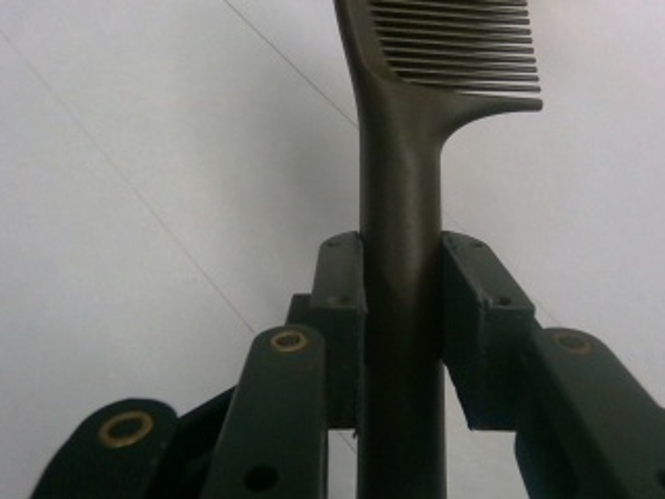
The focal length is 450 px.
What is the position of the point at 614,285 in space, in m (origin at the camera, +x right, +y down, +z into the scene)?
(0.121, 0.016, 0.186)

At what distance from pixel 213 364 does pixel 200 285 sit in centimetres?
3.0

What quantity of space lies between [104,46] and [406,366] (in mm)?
205

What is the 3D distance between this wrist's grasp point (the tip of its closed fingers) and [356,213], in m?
0.080

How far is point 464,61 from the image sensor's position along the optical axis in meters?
0.094

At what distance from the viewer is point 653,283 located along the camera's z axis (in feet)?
0.618

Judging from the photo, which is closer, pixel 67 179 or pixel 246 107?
pixel 67 179

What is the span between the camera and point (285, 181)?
192mm

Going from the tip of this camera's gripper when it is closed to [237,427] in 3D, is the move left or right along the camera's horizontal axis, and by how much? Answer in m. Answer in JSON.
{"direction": "left", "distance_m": 0.026}

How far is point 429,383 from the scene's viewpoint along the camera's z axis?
8.7 centimetres

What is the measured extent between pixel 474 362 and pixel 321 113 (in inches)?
6.25

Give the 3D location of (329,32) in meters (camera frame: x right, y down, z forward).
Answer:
(-0.001, -0.109, 0.227)

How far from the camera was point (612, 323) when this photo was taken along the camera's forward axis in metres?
0.180

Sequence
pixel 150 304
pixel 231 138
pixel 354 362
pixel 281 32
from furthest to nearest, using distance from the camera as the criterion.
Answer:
pixel 281 32
pixel 231 138
pixel 150 304
pixel 354 362

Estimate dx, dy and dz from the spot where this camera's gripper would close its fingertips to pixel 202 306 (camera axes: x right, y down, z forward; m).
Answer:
(-0.063, 0.015, 0.057)

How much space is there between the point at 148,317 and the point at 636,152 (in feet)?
0.772

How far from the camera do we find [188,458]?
0.063 metres

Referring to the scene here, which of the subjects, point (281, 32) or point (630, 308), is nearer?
point (630, 308)

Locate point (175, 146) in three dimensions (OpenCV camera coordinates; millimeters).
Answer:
(-65, -43, 193)

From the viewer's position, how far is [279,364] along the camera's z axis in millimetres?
65

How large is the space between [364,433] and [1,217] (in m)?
0.165

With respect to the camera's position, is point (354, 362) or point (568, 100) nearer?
point (354, 362)

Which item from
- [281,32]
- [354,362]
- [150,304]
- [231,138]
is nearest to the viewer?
[354,362]

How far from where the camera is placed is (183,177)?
188 millimetres

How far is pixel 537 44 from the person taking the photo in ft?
0.780

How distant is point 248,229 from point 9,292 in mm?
85

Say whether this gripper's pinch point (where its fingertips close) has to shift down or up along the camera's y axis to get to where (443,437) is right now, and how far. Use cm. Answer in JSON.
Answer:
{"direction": "down", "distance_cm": 3.1}
